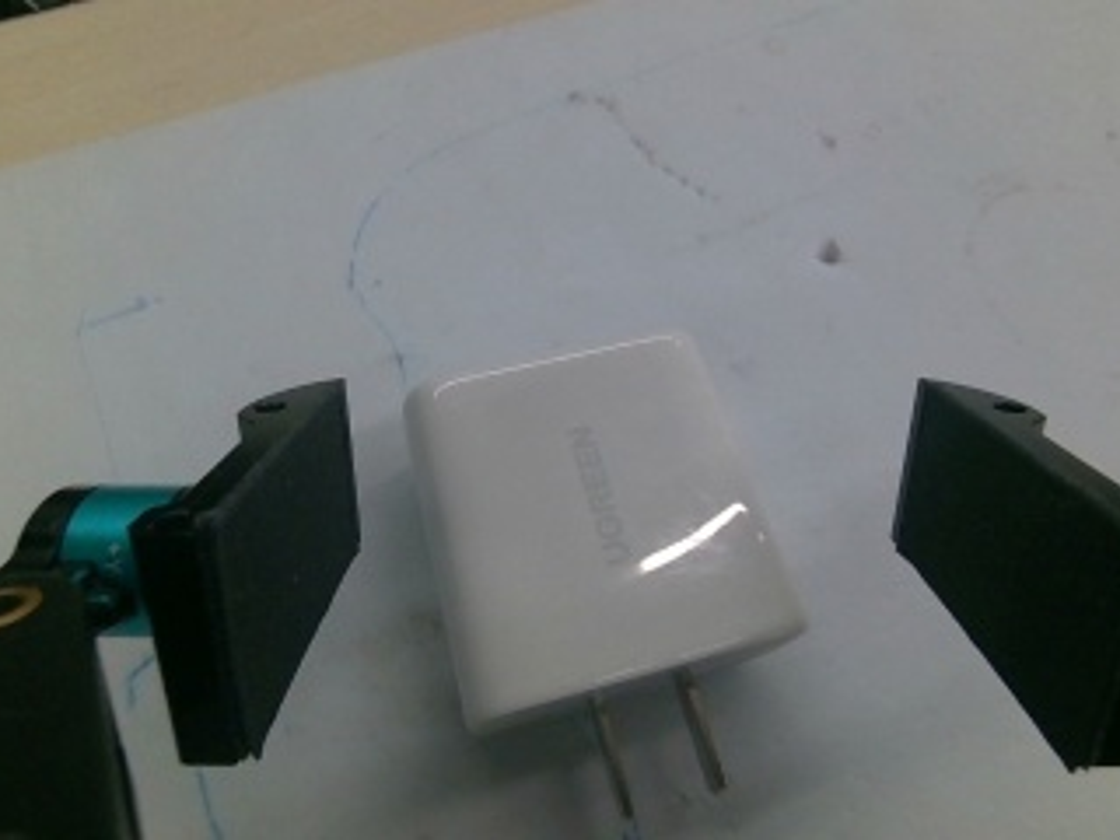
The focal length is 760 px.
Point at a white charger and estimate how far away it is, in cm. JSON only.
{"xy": [600, 526], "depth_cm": 10.6}
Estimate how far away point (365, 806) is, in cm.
11.3
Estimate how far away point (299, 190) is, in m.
0.166
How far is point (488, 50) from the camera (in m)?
0.188
